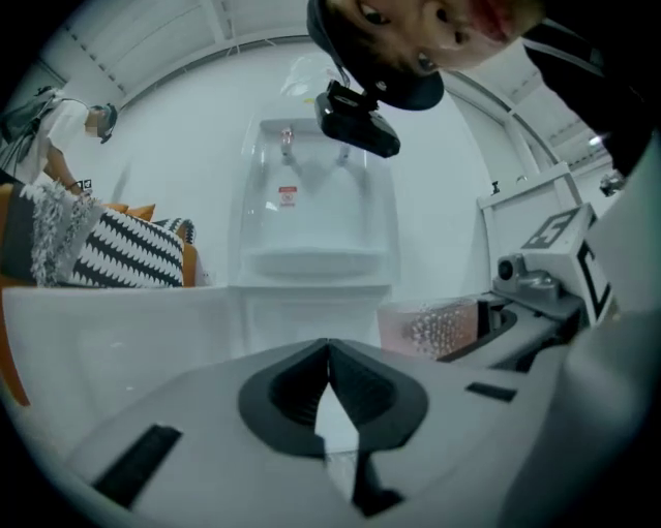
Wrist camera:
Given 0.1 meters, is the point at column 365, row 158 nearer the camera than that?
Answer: No
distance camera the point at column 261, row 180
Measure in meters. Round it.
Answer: It's roughly 0.27 meters from the lens.
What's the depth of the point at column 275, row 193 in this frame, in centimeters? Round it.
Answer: 27 centimeters from the camera.
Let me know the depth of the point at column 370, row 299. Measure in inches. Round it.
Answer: I'd estimate 11 inches.
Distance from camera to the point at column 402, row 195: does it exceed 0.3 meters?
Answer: Yes
